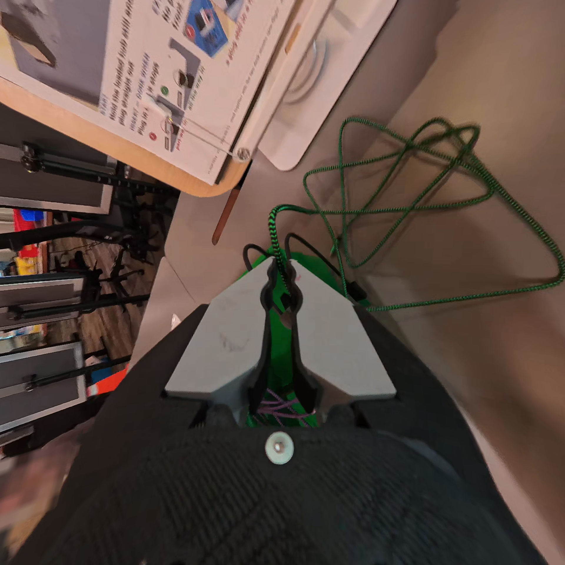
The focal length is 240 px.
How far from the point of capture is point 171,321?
63.7 centimetres

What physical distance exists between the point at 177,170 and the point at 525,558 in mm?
314

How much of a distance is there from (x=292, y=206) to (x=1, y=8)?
241 mm

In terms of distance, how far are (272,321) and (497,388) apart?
0.28 m

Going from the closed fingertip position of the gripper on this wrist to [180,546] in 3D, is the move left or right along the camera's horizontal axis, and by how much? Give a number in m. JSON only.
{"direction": "left", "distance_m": 0.016}

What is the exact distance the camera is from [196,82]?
206 millimetres

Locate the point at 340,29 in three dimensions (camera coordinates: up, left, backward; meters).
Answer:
(0.298, -0.068, -0.279)

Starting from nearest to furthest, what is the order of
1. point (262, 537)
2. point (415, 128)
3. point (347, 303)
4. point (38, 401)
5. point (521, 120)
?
point (262, 537)
point (347, 303)
point (521, 120)
point (415, 128)
point (38, 401)

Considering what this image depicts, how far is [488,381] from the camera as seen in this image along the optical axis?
0.749 ft

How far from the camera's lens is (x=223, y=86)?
209mm

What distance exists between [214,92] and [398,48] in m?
0.20

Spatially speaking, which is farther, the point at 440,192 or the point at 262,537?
the point at 440,192

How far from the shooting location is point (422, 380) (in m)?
0.07

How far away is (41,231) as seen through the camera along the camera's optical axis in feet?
4.30

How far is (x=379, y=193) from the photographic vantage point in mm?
275

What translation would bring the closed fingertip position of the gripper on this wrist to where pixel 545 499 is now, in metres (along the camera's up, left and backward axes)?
(-0.208, -0.234, -0.058)

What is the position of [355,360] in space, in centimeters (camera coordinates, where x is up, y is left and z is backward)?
(-2.4, -2.2, -7.3)

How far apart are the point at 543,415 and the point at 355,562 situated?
28.4 centimetres

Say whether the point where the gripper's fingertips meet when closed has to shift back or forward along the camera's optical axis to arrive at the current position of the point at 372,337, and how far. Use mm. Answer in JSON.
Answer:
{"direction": "back", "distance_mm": 71}

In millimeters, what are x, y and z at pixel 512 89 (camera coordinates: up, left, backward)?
(162, -193, -199)

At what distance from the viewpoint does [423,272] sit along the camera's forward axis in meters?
0.25

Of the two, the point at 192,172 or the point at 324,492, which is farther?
the point at 192,172

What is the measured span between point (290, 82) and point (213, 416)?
262 mm

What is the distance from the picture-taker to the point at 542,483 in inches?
8.31

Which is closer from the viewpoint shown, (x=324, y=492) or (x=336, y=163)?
(x=324, y=492)

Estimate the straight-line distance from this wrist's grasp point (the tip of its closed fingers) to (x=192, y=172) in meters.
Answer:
0.17

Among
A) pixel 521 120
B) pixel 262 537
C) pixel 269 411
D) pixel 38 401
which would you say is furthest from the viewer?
pixel 38 401
